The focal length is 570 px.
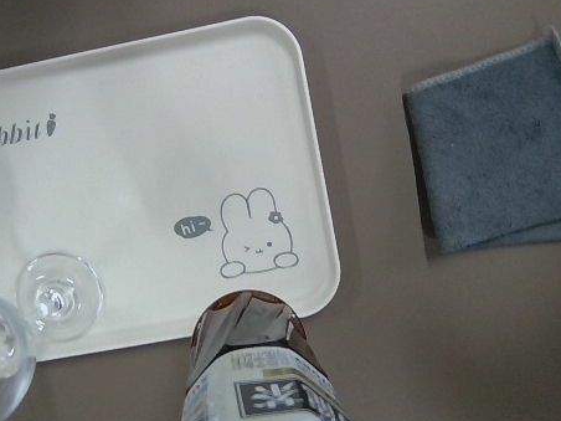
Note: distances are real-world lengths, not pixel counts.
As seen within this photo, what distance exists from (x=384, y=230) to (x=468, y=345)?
0.11 metres

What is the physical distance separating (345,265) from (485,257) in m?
0.10

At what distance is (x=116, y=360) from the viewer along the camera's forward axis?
441 millimetres

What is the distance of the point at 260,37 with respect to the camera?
0.42 metres

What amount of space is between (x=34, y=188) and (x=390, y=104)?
0.899 feet

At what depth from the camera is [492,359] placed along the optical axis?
17.52 inches

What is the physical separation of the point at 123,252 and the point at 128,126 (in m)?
0.10

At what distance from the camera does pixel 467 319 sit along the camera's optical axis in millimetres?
442

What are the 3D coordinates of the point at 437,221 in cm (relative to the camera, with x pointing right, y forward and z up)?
(11.0, 41.5, -0.8)

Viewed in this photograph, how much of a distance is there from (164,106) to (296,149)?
0.10 meters

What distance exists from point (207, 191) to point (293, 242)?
0.07m

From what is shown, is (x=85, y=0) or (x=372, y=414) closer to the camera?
(x=85, y=0)

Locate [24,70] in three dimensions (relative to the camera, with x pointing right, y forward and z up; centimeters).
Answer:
(-19.1, 41.5, 10.5)

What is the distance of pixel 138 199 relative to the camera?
1.404ft

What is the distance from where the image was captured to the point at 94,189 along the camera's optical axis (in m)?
0.43

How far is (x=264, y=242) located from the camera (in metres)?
0.43

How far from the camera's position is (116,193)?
16.83 inches

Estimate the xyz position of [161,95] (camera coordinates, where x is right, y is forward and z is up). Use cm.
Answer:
(-8.8, 42.0, 8.6)

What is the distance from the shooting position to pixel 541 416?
1.476 feet

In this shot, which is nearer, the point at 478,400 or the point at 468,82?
the point at 468,82

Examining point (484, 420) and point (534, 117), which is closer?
point (534, 117)
